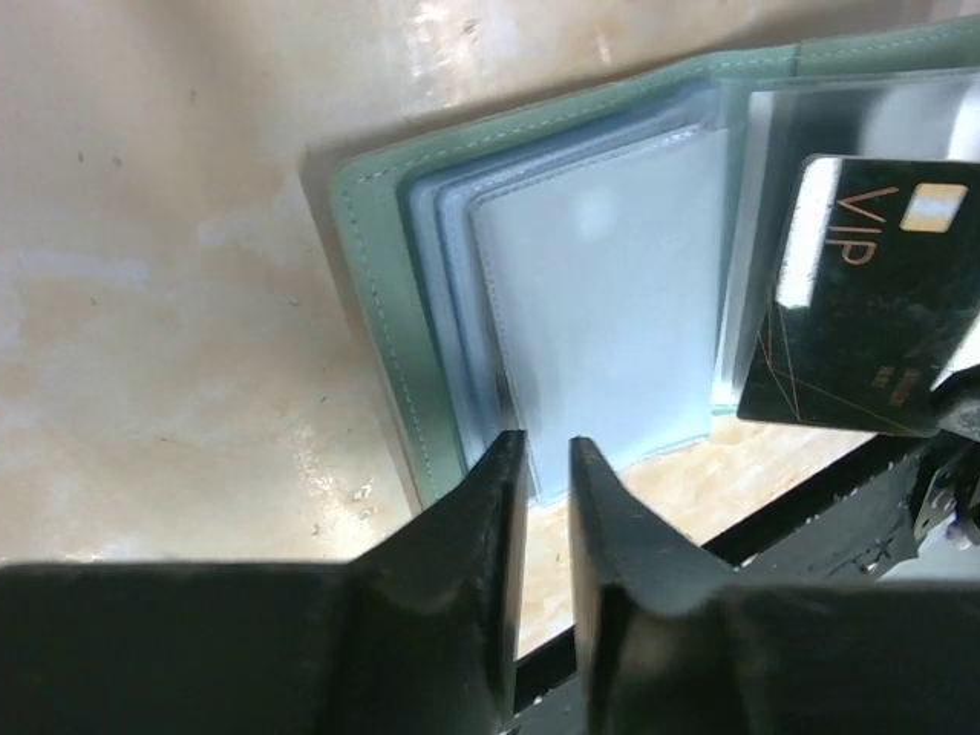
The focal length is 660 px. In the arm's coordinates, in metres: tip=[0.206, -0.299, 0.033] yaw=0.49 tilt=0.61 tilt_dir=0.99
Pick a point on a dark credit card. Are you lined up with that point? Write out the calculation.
Dark credit card: pixel (925, 241)
Going straight down, the gripper lands at: (501, 408)
Offset right in the picture ≈ 0.075 m
Offset up in the picture ≈ 0.046 m
Picture right, in the arm's axes = (cos(yaw), sin(yaw)) = (cos(0.49), sin(0.49)) = (0.882, 0.471)
Picture up, in the arm's axes = (-sin(yaw), cos(yaw)) = (-0.471, 0.882)
Move = offset right × picture right + offset up × picture up = 0.075 × (0.882, 0.471) + 0.046 × (-0.471, 0.882) = (0.044, 0.076) m
Goal = tip + move = (0.206, -0.299) + (0.044, 0.076) = (0.250, -0.223) m
Length of the move = √(0.044² + 0.076²) = 0.088 m
Lined up (within 0.02 m)? 0.088 ≥ 0.02, so no
